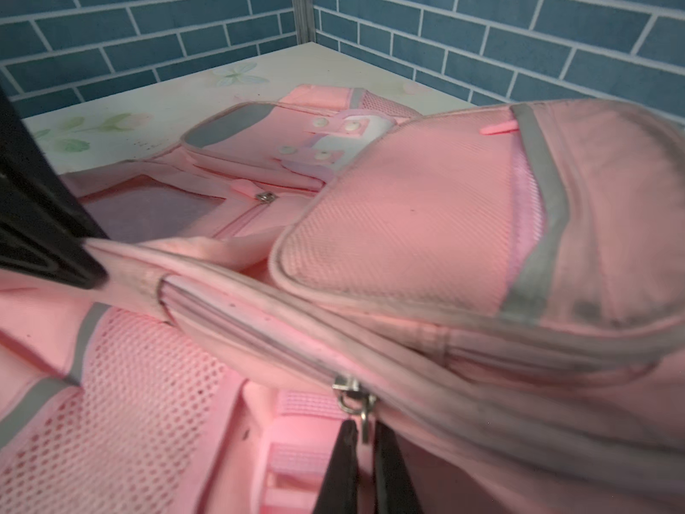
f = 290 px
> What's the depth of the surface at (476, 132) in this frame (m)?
0.190 meters.
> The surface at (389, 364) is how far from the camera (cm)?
8.0 centimeters.
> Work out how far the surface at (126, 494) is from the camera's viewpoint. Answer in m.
0.088 meters.
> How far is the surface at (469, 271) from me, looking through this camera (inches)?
3.7 inches.
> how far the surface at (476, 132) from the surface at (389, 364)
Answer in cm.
17.2 centimeters.
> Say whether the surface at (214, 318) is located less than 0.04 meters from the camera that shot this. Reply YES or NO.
NO.
